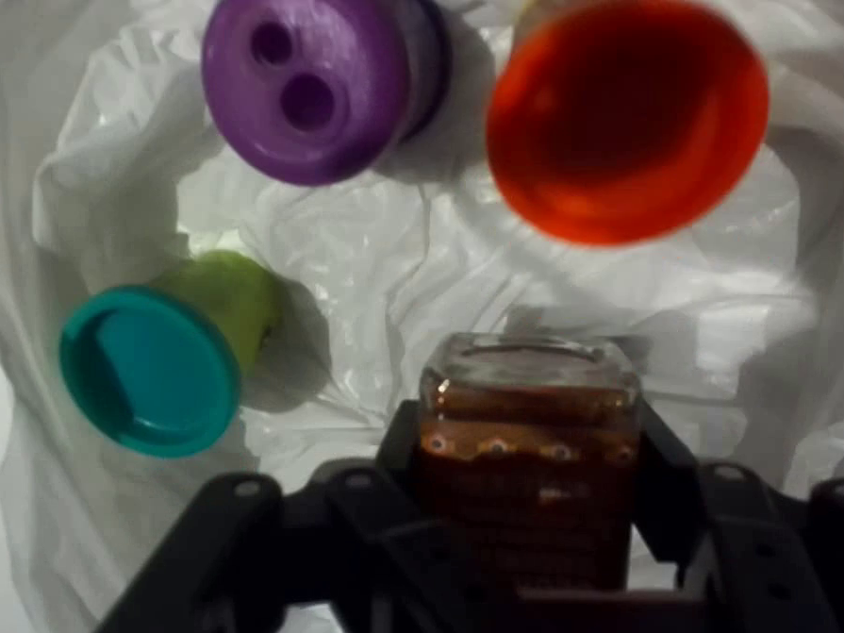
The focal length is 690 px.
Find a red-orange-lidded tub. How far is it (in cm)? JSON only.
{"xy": [621, 133], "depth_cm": 13.4}
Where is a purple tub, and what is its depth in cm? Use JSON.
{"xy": [348, 90], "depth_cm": 13.9}
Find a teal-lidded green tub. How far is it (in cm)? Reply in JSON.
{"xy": [164, 368], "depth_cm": 18.8}
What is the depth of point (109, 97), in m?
0.182
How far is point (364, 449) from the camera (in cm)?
24.1
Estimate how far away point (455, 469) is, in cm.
13.6
